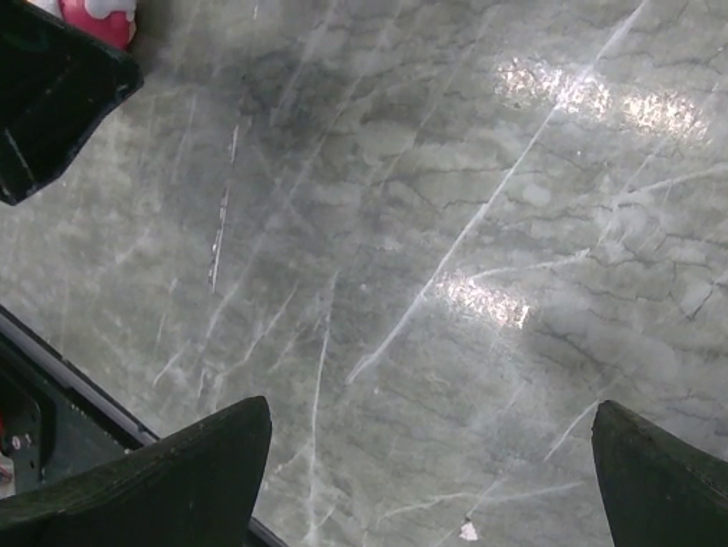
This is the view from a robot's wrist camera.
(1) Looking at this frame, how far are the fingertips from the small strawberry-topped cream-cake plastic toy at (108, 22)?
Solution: 25.7 cm
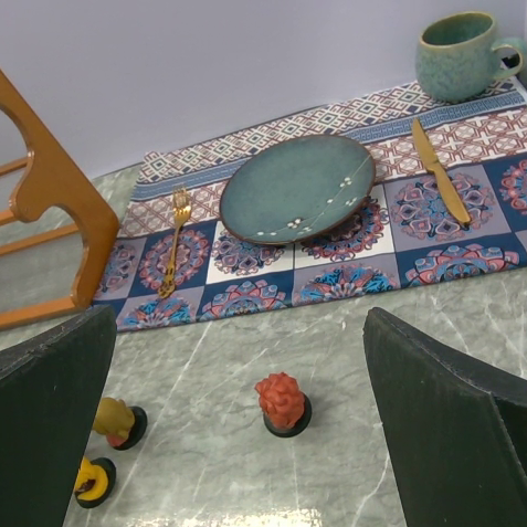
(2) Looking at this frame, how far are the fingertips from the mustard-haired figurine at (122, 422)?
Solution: 33.6 cm
